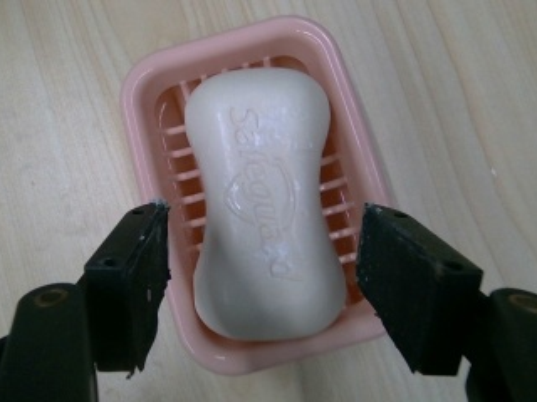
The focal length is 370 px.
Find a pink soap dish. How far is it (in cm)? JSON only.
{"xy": [286, 42], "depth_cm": 13.7}
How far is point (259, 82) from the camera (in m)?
0.118
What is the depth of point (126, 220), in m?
0.087
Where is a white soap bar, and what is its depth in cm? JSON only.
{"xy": [269, 277], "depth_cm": 11.0}
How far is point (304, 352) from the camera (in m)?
0.123
